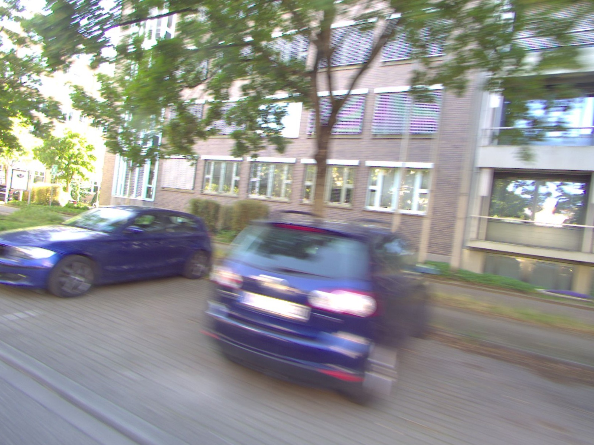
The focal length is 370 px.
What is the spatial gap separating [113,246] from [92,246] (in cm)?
34

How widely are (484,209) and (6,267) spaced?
644 inches

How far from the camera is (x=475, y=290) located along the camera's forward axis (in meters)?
10.2

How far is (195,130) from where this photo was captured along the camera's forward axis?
11.7 m

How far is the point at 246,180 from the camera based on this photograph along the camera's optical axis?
22360mm

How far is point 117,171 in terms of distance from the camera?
27494mm

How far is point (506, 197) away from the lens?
15613 mm

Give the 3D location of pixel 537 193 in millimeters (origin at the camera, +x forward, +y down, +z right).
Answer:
(15097, -1163, 9981)

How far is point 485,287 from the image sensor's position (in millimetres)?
10580

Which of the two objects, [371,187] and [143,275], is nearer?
[143,275]

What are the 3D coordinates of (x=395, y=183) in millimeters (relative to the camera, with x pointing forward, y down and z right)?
(17972, -1863, 4842)

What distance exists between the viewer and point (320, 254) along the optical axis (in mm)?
3134

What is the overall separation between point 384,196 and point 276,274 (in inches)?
627

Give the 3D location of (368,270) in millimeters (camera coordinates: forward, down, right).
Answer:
(3049, 384, 602)

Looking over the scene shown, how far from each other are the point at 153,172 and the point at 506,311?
1048 inches

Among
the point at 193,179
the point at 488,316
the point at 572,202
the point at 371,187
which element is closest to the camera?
the point at 488,316

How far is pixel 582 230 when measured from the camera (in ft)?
46.5

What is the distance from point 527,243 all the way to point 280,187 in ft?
41.4

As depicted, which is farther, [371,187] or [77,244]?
[371,187]

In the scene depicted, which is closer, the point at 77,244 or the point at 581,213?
the point at 77,244

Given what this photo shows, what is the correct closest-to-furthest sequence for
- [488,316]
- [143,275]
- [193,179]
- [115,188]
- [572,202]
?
[143,275] < [488,316] < [572,202] < [193,179] < [115,188]

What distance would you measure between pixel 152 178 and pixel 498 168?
23510 millimetres

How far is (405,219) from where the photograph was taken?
1746 centimetres
